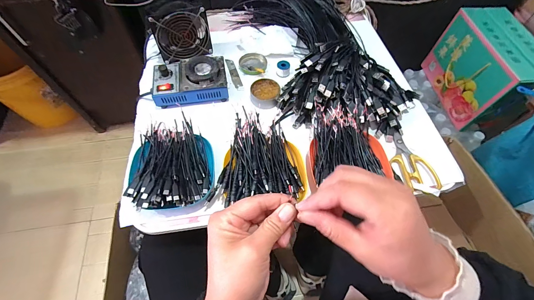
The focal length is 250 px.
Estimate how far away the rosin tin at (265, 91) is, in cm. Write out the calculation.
Opposite edges: (265, 78), (265, 109)
Physical size ≈ 6.6 cm
Size in pixels = 109 - 78 = 31 px
Depth = focal length * physical size / size in pixels = 250 * 6.6 / 31 = 53.2 cm
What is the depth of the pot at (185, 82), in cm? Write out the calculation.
Opposite edges: (152, 85), (226, 77)
Physical size ≈ 15.8 cm
Size in pixels = sqrt((226 - 152)^2 + (85 - 77)^2) = 74 px
Depth = focal length * physical size / size in pixels = 250 * 15.8 / 74 = 53.4 cm
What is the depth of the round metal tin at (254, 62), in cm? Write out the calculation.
Opposite edges: (238, 64), (267, 64)
Physical size ≈ 6.8 cm
Size in pixels = 267 - 238 = 29 px
Depth = focal length * physical size / size in pixels = 250 * 6.8 / 29 = 58.6 cm
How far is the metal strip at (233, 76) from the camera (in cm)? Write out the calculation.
Opposite edges: (228, 59), (240, 90)
Physical size ≈ 7.6 cm
Size in pixels = sqrt((240 - 228)^2 + (90 - 59)^2) = 33 px
Depth = focal length * physical size / size in pixels = 250 * 7.6 / 33 = 57.6 cm
